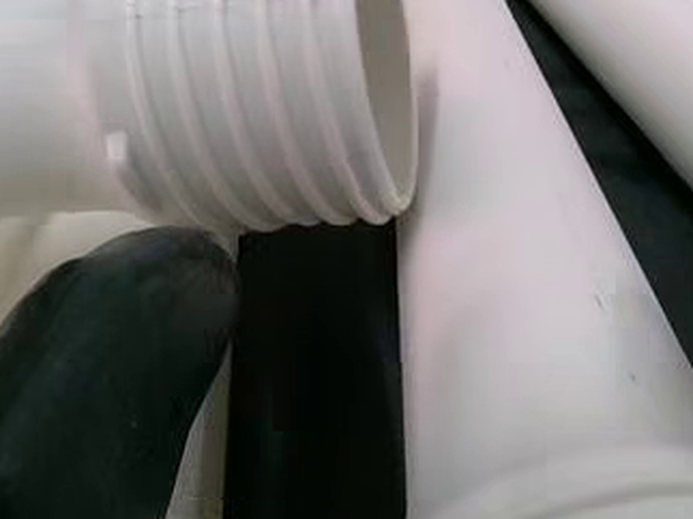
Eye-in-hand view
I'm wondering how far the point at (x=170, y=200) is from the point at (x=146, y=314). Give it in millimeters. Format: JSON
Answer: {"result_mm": 27}
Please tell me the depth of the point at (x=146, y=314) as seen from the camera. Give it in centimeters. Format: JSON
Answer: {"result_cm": 8.0}
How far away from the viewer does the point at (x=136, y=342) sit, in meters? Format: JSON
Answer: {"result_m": 0.077}
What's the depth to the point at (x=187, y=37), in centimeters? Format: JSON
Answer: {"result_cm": 9.1}
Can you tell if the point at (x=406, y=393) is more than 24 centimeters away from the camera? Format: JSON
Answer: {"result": false}
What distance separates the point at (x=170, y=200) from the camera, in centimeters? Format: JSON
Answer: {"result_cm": 10.4}
